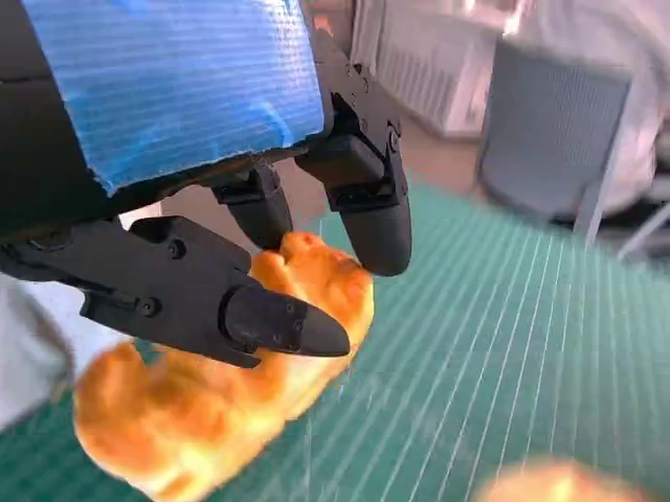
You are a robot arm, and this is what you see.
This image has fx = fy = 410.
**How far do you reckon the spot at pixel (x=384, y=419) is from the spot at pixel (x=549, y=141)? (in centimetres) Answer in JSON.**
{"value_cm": 88}

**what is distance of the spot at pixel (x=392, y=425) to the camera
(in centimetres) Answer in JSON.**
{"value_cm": 19}

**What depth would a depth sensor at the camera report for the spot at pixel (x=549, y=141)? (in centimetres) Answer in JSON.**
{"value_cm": 89}

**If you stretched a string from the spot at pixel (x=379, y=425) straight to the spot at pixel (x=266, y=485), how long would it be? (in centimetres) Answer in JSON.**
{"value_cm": 6}

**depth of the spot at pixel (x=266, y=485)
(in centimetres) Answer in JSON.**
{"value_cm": 16}

